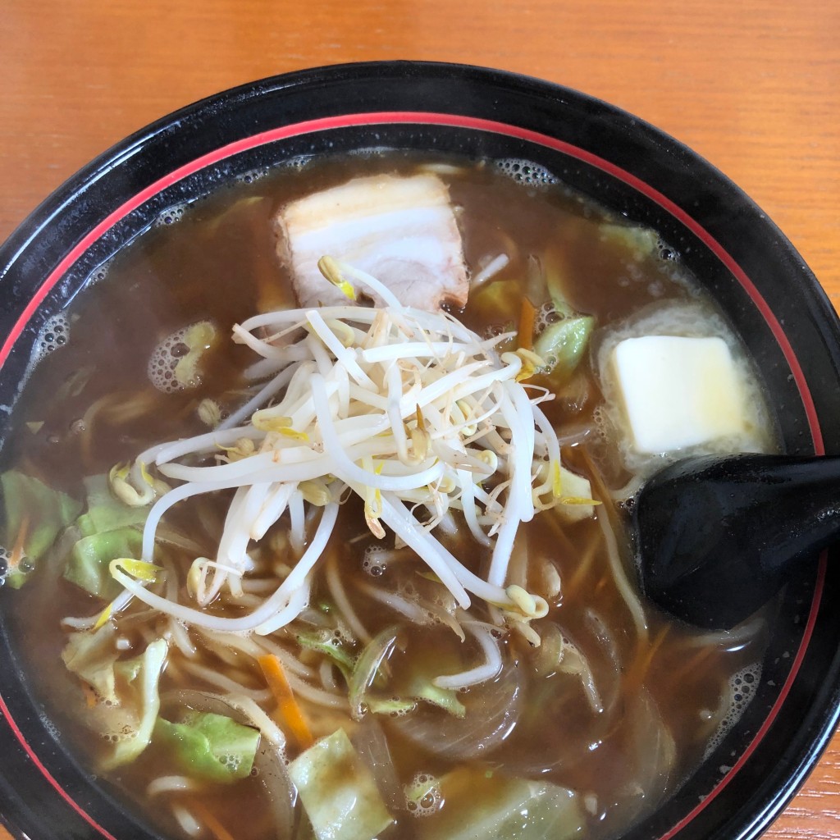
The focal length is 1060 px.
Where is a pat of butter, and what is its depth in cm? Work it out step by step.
Location: (678, 390)
Opposite edges: (611, 365), (744, 417)
Span in the image = sqrt((744 - 611)^2 + (417 - 365)^2) = 143 px
True span: about 3.5 cm
Depth = focal length * true span / span in the image = 1060 * 3.5 / 143 = 25.9 cm
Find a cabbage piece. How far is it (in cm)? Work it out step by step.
Location: (117, 692)
Opposite edges: (102, 627), (134, 758)
Span in the image = sqrt((134 - 102)^2 + (758 - 627)^2) = 135 px
True span: about 3.0 cm
Depth = focal length * true span / span in the image = 1060 * 3.0 / 135 = 23.6 cm
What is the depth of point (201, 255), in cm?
27.4
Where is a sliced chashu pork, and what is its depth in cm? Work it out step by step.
Location: (377, 239)
Opposite edges: (278, 231), (461, 248)
Span in the image = sqrt((461 - 278)^2 + (248 - 231)^2) = 184 px
True span: about 4.7 cm
Depth = focal length * true span / span in the image = 1060 * 4.7 / 184 = 27.1 cm
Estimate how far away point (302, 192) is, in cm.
28.0
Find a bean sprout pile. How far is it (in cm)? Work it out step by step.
Location: (358, 443)
Opposite edges: (113, 563), (547, 395)
Span in the image = sqrt((547 - 113)^2 + (563 - 395)^2) = 465 px
True span: about 10.6 cm
Depth = focal length * true span / span in the image = 1060 * 10.6 / 465 = 24.2 cm
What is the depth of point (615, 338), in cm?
26.8
